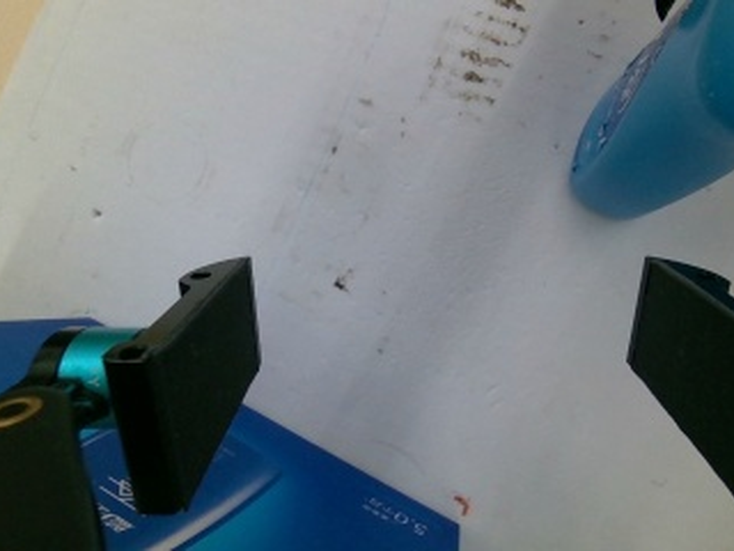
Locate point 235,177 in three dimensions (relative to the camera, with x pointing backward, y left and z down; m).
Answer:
(-0.295, 0.076, -0.057)

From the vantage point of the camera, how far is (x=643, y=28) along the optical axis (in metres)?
0.255

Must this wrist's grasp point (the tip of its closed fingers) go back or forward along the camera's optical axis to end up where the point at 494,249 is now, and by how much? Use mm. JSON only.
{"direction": "forward", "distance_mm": 153}

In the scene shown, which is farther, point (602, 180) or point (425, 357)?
point (425, 357)

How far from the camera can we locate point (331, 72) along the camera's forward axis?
286 millimetres

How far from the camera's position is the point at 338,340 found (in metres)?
0.280

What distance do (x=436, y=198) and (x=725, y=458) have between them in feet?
0.694

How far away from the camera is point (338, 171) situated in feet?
0.929

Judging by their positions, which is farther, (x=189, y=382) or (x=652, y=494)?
(x=652, y=494)

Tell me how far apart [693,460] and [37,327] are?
33.5 cm

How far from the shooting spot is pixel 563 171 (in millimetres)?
261

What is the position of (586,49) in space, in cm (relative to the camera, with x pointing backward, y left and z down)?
(-26.0, -11.8, -12.2)

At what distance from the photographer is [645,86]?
0.162 m

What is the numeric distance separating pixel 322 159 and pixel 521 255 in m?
0.124

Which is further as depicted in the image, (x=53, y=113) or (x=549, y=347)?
(x=53, y=113)

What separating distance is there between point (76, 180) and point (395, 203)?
0.196 metres

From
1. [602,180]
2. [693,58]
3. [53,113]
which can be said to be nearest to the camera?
[693,58]

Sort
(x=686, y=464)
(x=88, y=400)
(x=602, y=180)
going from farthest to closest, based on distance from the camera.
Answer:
1. (x=686, y=464)
2. (x=602, y=180)
3. (x=88, y=400)

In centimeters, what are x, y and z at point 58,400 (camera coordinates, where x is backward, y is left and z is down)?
(-6.7, 4.0, 1.6)

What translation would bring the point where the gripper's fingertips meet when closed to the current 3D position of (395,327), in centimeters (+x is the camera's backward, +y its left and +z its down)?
(-16.2, 0.1, 2.1)

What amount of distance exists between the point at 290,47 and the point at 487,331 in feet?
0.648

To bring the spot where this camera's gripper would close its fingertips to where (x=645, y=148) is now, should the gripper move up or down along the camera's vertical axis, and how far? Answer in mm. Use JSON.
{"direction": "up", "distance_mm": 52}

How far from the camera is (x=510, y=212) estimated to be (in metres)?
0.265

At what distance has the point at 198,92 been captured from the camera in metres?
0.301

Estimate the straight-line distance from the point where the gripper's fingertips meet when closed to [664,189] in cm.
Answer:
12.6

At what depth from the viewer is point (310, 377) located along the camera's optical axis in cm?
28.3

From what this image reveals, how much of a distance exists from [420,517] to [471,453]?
0.042m
